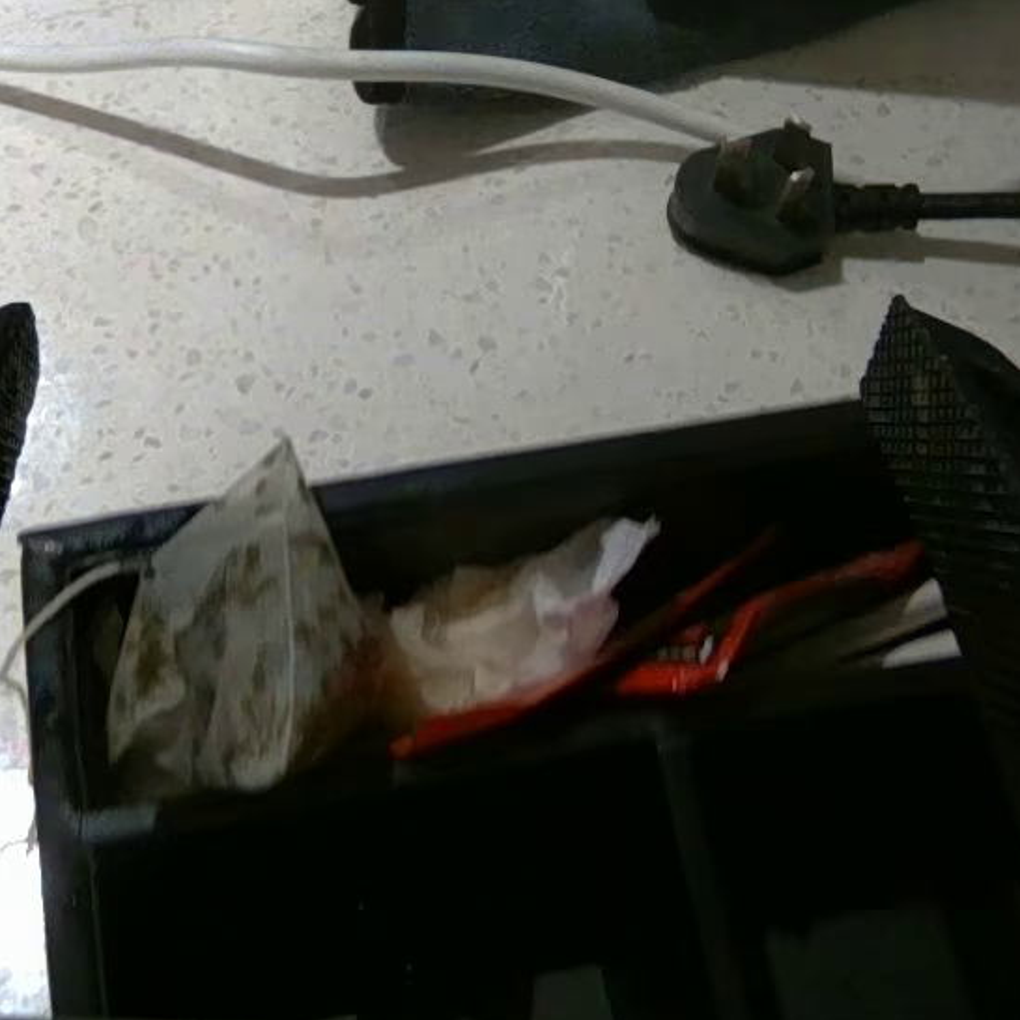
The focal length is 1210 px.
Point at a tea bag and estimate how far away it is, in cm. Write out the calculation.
Location: (253, 636)
Edge pixels: (169, 540), (286, 774)
Size in pixels = sqrt((286 - 169)**2 + (774 - 540)**2) = 262 px
Physical size ~ 3.5 cm
Distance = focal length * physical size / size in pixels = 1210 * 3.5 / 262 = 16.2 cm
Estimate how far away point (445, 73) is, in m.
0.297
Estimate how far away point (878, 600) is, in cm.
16.7
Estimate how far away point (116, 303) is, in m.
0.298
